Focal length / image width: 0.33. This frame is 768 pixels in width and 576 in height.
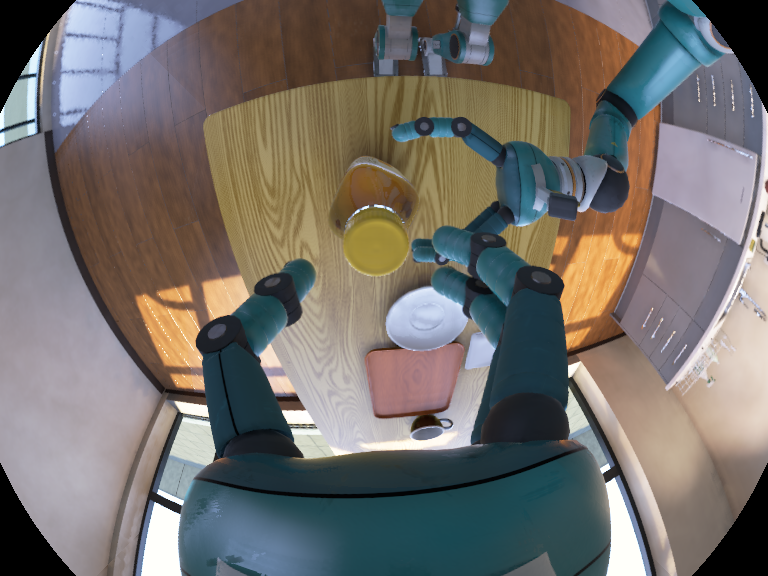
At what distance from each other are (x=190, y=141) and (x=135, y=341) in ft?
6.329

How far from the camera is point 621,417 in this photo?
1.174m

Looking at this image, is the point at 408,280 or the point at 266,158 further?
the point at 408,280

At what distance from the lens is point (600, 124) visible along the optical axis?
0.228 meters

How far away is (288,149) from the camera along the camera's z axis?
0.308m

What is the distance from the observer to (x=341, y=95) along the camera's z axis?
0.894ft

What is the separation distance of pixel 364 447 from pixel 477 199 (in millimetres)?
913

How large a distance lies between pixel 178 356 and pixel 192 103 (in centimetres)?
187.9

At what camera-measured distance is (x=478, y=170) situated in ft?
1.117

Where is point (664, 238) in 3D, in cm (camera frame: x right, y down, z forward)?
(198.0, -34.9, 97.2)

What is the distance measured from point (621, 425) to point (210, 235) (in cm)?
303.2

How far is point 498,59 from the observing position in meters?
0.719

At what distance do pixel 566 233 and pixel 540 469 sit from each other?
1626mm

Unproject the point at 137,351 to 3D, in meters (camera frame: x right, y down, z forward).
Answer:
(-2.376, 0.612, 1.571)

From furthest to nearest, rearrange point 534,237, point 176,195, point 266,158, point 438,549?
point 176,195 → point 534,237 → point 266,158 → point 438,549

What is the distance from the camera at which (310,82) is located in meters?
0.772

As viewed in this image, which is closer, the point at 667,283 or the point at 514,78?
the point at 514,78

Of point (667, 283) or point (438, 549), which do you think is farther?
point (667, 283)

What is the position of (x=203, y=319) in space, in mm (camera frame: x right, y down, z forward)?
(-1206, 210, 1393)

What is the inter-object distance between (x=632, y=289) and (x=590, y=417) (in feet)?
3.741

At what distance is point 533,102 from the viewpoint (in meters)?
0.274

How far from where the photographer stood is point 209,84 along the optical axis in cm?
68.7

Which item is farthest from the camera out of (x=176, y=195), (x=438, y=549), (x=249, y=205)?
(x=176, y=195)
